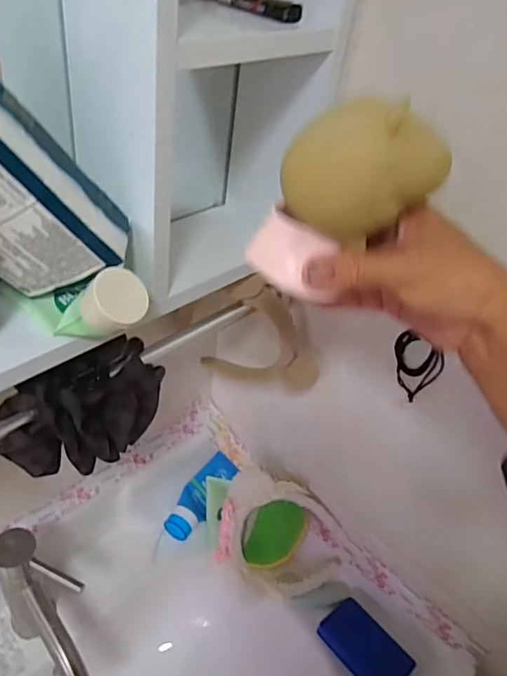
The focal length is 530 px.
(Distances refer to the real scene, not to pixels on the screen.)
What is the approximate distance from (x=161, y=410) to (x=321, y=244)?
49.3 cm

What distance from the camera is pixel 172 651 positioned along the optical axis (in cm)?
69.6

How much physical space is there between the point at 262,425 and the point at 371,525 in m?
0.21

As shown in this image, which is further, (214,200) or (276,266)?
(214,200)

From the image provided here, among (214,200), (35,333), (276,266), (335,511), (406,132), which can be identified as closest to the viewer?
(406,132)

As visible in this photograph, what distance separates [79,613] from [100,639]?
0.05 metres

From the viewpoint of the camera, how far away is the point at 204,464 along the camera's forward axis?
0.79 m

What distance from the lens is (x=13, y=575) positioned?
0.52 metres

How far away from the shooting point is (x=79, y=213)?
1.117ft

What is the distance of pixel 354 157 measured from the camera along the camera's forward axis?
0.29m

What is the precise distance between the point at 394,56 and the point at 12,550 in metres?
0.56

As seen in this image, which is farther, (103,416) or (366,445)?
(366,445)

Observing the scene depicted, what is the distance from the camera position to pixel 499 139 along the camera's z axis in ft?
1.25

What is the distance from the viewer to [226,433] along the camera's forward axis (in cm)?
81.4

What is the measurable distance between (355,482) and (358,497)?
20mm

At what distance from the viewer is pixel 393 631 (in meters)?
0.66

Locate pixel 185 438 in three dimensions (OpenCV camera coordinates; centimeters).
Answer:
(-10.1, 15.1, 76.7)

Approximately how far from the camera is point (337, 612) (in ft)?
2.16

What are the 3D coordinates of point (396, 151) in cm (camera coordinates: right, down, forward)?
(7.3, -9.5, 28.2)

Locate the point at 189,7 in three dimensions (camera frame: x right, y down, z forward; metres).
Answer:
(-0.055, -0.277, 0.457)

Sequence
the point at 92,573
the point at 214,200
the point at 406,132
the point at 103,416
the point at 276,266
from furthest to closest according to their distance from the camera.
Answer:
the point at 92,573 > the point at 214,200 > the point at 103,416 > the point at 276,266 > the point at 406,132

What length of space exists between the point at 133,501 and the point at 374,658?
361 millimetres

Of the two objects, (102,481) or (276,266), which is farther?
(102,481)
